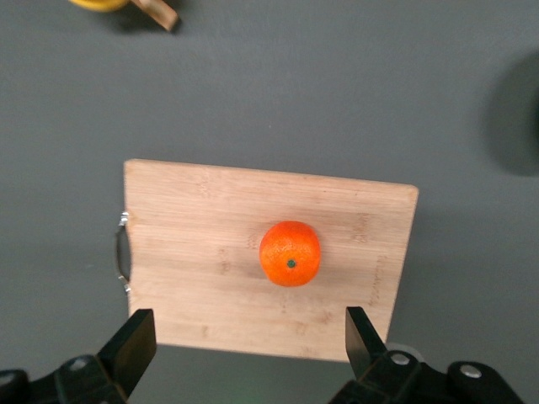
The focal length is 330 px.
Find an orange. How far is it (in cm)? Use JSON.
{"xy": [289, 252], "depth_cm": 32.5}
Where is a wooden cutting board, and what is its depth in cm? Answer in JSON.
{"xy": [199, 222], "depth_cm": 38.0}
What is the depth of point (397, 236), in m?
0.38
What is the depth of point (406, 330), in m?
0.42
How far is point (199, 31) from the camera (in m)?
0.34
